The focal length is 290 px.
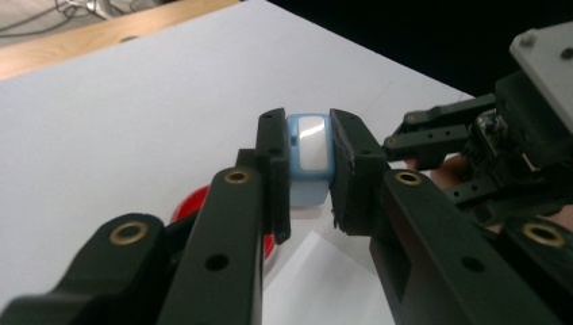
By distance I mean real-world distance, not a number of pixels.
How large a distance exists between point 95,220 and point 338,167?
201mm

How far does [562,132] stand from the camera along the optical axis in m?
0.12

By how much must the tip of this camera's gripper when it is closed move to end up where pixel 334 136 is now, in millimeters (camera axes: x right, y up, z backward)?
(11, 4, 10)

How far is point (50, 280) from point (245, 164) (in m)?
0.18

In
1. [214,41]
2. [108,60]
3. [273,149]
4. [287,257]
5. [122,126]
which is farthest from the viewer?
[214,41]

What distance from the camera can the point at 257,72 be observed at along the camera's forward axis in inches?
14.84

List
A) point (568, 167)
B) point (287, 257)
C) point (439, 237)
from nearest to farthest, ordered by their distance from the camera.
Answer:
point (439, 237) < point (568, 167) < point (287, 257)

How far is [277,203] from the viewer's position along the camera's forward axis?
84 millimetres

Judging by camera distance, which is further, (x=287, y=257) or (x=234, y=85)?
(x=234, y=85)

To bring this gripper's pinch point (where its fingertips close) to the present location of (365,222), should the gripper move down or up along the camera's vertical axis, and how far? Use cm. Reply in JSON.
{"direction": "down", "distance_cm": 2.3}

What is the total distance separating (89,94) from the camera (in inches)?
11.68

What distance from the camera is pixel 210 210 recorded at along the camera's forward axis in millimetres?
65

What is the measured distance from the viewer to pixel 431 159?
0.657 feet

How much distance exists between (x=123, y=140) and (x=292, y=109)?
0.18 metres

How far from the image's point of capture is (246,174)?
0.08 metres

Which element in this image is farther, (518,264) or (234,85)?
(234,85)

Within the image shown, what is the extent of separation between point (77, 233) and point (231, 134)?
0.15 meters

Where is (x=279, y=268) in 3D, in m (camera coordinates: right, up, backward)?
(-0.006, -0.077, -0.214)

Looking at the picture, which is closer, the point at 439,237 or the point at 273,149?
the point at 439,237

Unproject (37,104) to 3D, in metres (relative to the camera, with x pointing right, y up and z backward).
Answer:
(-0.236, 0.054, -0.274)

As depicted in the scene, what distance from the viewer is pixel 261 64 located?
1.284ft

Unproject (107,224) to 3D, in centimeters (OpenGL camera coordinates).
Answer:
(-3.8, -1.3, -6.1)

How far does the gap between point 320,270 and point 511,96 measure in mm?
160

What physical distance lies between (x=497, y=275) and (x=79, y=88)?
365 mm

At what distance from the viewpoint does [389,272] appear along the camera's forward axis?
7.3 cm

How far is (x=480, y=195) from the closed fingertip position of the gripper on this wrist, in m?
0.12

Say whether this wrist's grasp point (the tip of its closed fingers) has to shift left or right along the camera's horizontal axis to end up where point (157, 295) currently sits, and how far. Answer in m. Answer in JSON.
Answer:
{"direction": "left", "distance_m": 0.031}
